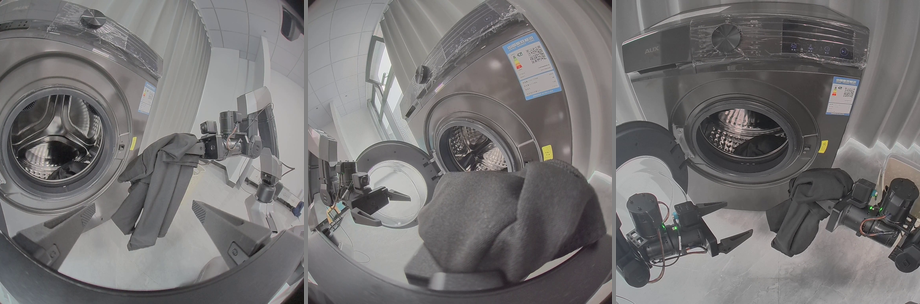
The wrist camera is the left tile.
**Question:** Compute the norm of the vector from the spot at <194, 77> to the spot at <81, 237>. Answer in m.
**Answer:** Somewhere around 2.330 m.

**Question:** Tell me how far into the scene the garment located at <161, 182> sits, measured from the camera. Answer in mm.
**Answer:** It's about 224 mm away.

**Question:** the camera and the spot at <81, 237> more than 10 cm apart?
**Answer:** yes

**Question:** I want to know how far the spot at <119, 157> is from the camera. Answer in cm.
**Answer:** It's about 37.5 cm away.

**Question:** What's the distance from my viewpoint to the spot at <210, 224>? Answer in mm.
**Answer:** Estimated at 70 mm.

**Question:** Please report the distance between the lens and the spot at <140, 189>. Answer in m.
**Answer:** It's roughly 0.247 m from the lens.

